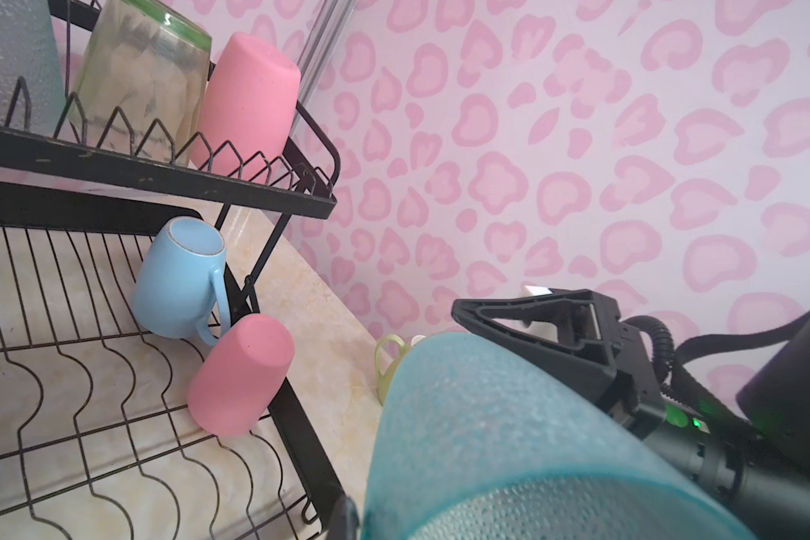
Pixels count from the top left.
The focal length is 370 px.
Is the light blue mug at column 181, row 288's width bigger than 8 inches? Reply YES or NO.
NO

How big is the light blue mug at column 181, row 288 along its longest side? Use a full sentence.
Measured along its longest side, the light blue mug at column 181, row 288 is about 4.8 inches.

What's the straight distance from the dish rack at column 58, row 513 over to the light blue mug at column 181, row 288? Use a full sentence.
The distance from the dish rack at column 58, row 513 to the light blue mug at column 181, row 288 is 7.6 inches.

